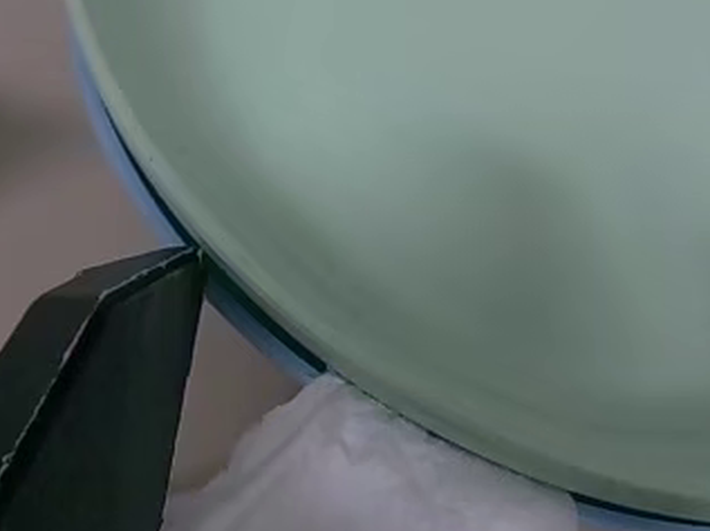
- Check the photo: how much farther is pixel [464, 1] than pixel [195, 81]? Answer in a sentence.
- Seen from the camera, pixel [464, 1] lies further off than pixel [195, 81] by about 28 millimetres.
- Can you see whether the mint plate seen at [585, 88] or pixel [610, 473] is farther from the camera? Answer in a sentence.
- From the camera's viewpoint, the farther of the mint plate seen at [585, 88] and pixel [610, 473] is the mint plate seen at [585, 88].
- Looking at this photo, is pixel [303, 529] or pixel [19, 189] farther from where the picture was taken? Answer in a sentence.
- Of pixel [303, 529] and pixel [19, 189], the more remote from the camera is pixel [19, 189].
